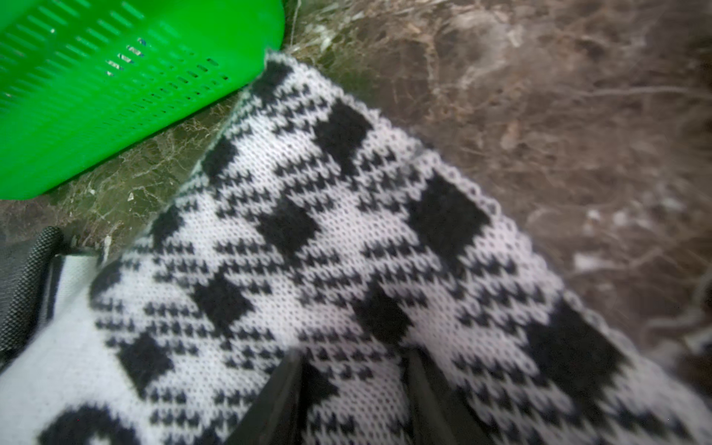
Input: What's the distance to the spot at (356, 430) from the camera position? Give it in centimeters. Just the number.
Output: 8.9
Input: What's the distance to the spot at (421, 358) from the camera position? Give it in centimeters. Just the number.
Output: 8.6
Input: What's the distance to the spot at (254, 204) from the camera position? Give it in centimeters. Just the number.
Output: 11.2
Input: What's the distance to the spot at (122, 138) from the camera position? Give it in centimeters. Just the number.
Output: 17.9
Input: What's the distance to the spot at (530, 104) from the camera position? Give it in centimeters. Just the number.
Output: 11.2
Input: What's the distance to the spot at (327, 182) from the camera position? Give it in centimeters. Just the number.
Output: 11.0
